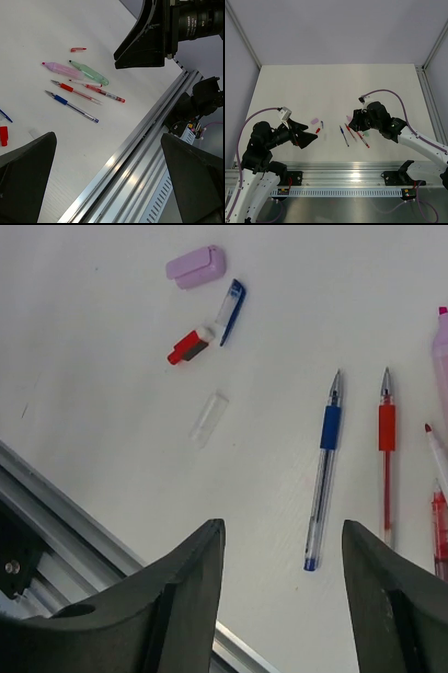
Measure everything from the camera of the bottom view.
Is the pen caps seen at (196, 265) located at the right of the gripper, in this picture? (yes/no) no
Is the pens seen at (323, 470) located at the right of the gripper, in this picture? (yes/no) yes
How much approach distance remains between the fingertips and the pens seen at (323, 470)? 11.0 cm
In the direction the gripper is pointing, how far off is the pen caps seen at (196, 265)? 24.9 cm
